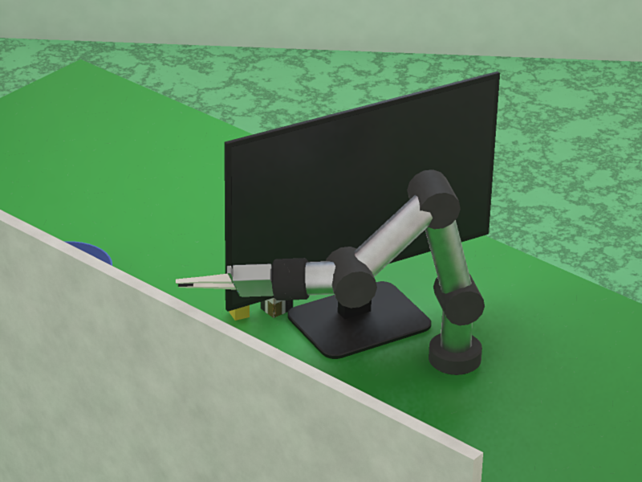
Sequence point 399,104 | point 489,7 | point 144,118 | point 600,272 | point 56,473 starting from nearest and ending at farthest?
point 56,473
point 399,104
point 144,118
point 600,272
point 489,7

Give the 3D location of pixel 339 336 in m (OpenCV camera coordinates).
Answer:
(0.033, 0.167, 3.787)

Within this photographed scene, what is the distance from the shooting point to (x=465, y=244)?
406.8cm

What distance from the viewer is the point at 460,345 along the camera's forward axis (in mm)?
3699

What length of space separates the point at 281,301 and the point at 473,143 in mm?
443

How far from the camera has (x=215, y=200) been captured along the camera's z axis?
4.188 m

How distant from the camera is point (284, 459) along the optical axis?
2940 mm

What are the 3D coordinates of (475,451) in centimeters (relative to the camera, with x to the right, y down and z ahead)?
(19.4, 26.4, 270.3)

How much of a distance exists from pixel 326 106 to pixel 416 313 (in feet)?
7.361

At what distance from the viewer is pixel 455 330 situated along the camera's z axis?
368.1 cm

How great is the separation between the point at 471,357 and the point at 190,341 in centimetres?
85.5

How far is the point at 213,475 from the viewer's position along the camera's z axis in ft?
10.041

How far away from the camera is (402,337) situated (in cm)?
379.6

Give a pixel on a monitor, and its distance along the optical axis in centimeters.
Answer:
(354, 194), 368.6 centimeters

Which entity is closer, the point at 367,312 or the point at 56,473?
the point at 56,473

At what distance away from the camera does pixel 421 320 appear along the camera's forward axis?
3.832m

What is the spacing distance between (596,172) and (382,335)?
208.5cm

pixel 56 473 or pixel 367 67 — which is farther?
pixel 367 67
